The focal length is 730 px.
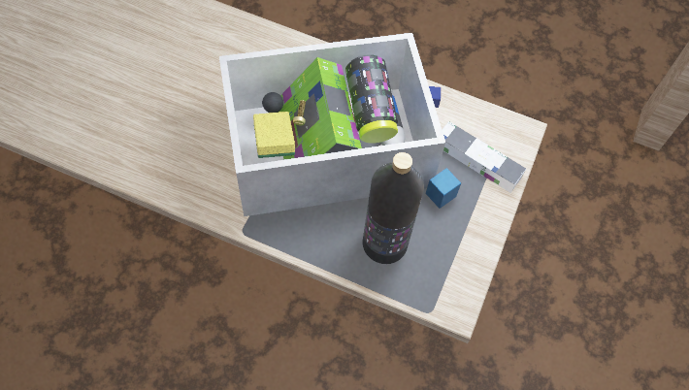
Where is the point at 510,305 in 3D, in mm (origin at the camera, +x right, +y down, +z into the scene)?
(533, 353, 2346)

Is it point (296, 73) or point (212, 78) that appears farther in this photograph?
point (212, 78)

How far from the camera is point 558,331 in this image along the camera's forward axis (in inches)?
90.97

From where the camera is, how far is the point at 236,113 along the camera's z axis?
154.3 centimetres

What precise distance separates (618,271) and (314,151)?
1.458m

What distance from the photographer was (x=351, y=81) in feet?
4.547

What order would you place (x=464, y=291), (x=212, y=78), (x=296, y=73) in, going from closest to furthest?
1. (x=464, y=291)
2. (x=296, y=73)
3. (x=212, y=78)

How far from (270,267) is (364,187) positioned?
1020mm

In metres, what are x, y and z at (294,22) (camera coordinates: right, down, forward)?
(-0.194, -0.670, 2.859)

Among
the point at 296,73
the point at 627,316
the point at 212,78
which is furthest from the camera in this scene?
the point at 627,316

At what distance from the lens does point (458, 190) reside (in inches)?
57.03

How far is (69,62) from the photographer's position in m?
1.591

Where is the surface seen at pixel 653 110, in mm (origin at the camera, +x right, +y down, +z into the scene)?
(1066, -293, 2511)

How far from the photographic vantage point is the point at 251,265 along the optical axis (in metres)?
2.375

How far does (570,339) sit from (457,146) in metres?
1.093

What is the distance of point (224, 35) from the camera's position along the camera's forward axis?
1.644 meters

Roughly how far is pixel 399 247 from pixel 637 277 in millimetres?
1384

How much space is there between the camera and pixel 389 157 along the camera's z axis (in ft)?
4.398

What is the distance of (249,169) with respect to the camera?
4.229ft

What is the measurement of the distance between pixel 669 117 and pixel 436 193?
4.688ft

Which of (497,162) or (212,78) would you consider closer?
(497,162)

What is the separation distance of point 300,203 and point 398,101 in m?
0.329
